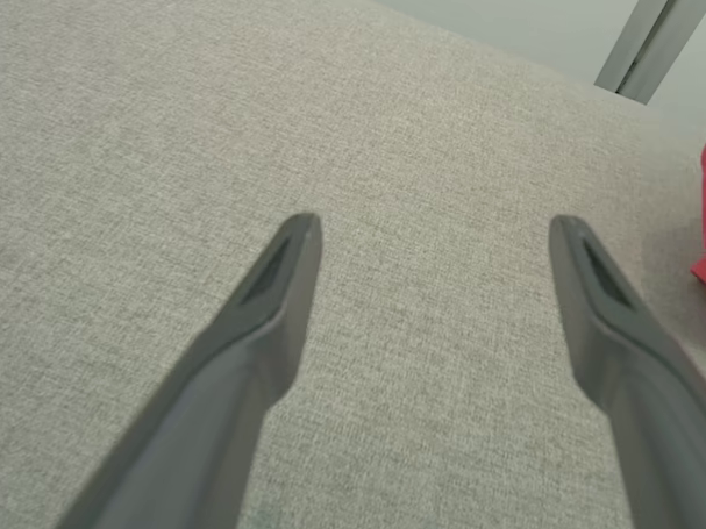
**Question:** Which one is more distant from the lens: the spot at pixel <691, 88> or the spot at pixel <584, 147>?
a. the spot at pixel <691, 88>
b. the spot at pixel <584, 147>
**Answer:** a. the spot at pixel <691, 88>

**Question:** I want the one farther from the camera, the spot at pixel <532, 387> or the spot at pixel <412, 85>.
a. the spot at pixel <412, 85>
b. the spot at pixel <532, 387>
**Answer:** a. the spot at pixel <412, 85>

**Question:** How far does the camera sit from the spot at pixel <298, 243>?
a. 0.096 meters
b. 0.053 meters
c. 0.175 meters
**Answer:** a. 0.096 meters

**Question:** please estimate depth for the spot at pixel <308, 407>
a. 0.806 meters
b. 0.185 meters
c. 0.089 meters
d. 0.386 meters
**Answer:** b. 0.185 meters

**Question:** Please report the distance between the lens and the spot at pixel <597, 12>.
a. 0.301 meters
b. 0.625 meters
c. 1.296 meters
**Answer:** b. 0.625 meters

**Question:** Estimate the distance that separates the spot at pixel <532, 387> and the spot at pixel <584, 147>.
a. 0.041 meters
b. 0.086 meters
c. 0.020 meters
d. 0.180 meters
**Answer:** d. 0.180 meters

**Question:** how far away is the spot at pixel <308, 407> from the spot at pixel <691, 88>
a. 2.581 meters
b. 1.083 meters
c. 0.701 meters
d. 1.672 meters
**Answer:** c. 0.701 meters

